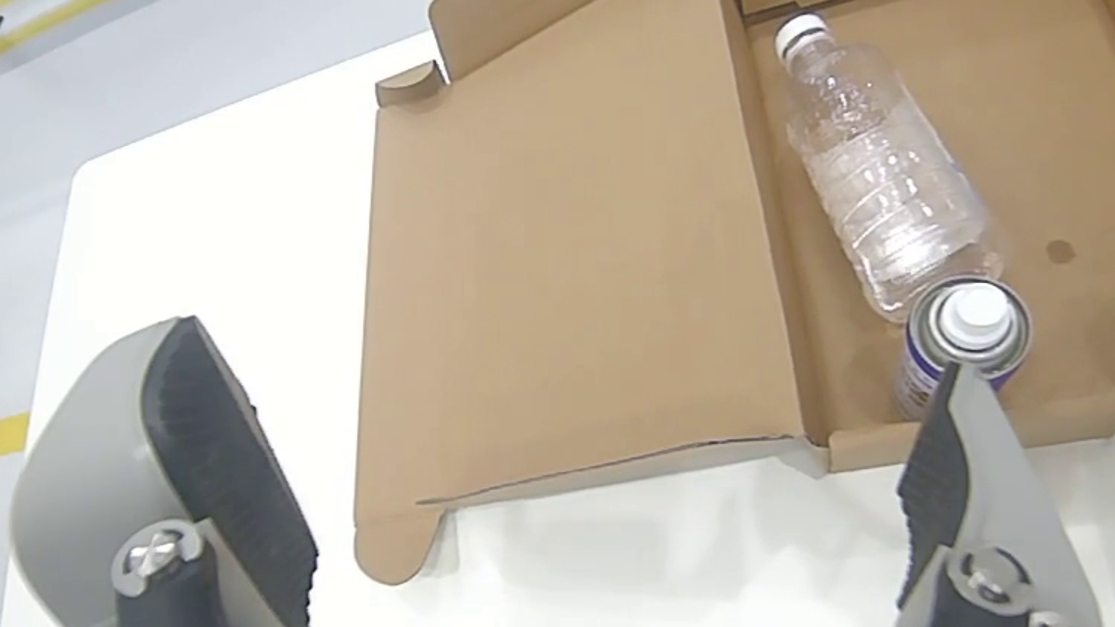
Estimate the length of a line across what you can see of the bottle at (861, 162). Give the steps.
Real span ~ 6.2 cm
Edge pixels: (814, 186), (933, 128)
Span in the image = sqrt((933 - 814)**2 + (186 - 128)**2) = 132 px
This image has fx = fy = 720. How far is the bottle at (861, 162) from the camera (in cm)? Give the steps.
Depth = focal length * real span / span in the image = 720 * 6.2 / 132 = 33.8 cm
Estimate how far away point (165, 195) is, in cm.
58.8
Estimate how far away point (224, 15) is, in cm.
207.6
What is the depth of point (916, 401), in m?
0.32
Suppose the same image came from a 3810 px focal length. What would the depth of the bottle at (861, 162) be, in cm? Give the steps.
Depth = focal length * real span / span in the image = 3810 * 6.2 / 132 = 179.0 cm
